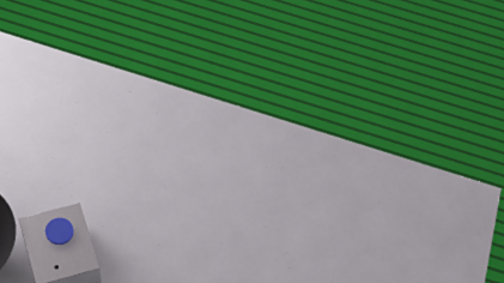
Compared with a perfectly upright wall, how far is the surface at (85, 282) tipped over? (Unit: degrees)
About 0°
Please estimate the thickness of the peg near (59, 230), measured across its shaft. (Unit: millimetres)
About 39 millimetres
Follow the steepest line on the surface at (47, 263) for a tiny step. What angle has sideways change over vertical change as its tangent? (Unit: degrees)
About 89°
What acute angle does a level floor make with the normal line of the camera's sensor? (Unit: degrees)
About 59°
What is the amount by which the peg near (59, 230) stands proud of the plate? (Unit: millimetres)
About 6 millimetres
